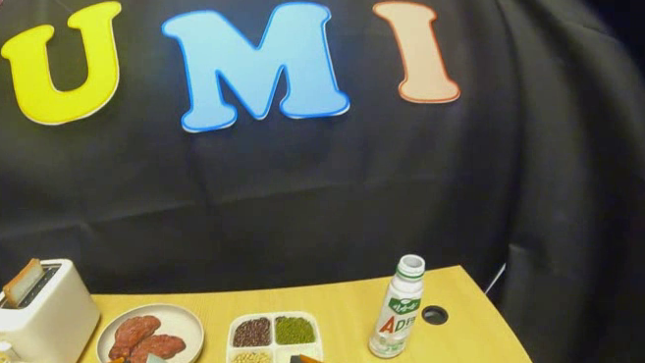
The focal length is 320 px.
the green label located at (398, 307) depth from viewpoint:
409 mm
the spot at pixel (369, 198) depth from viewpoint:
739 mm
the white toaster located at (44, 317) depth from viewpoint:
299 mm
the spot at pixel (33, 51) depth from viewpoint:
446 mm
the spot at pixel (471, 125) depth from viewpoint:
751 mm
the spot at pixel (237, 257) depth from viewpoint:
700 mm
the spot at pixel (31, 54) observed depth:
446 mm
